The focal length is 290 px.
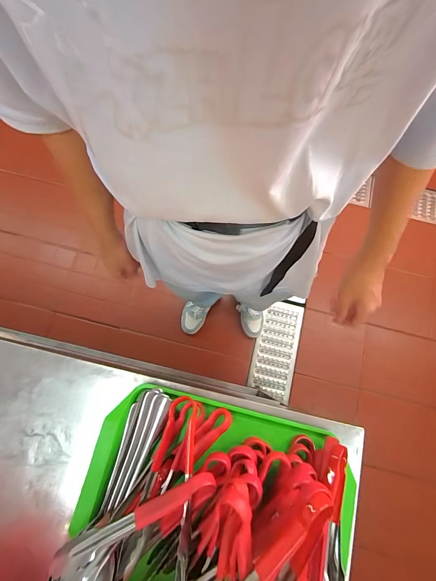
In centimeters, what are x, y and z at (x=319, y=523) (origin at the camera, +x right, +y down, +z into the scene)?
(11.8, 27.1, 34.1)

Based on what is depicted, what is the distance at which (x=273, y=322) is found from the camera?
133.2cm

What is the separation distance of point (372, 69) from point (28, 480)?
68.5 cm

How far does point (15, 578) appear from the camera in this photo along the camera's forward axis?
0.448 metres

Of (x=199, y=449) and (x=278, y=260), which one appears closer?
(x=278, y=260)

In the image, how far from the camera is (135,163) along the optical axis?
25.3 centimetres

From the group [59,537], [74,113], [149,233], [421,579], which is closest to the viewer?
[74,113]

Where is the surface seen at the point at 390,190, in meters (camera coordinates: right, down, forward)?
(0.232, -0.134, 0.394)

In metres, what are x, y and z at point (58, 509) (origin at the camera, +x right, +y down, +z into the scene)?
(-0.256, 0.351, 0.470)

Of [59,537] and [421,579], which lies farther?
[421,579]

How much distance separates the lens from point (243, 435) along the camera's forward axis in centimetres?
50.5

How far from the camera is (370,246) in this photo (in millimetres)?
440

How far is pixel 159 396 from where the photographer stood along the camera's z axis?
0.497 meters

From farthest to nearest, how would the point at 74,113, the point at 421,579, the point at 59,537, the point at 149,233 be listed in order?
the point at 421,579 → the point at 59,537 → the point at 149,233 → the point at 74,113

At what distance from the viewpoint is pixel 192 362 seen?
1.310 metres

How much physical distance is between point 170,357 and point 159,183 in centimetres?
111.8

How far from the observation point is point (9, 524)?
472 mm

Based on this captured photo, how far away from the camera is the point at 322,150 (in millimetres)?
270

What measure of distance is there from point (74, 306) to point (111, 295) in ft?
0.528

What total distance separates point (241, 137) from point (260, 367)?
116.2 centimetres

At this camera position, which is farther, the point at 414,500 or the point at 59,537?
the point at 414,500

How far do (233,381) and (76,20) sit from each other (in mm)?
1248

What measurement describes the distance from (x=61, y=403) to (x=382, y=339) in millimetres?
1475
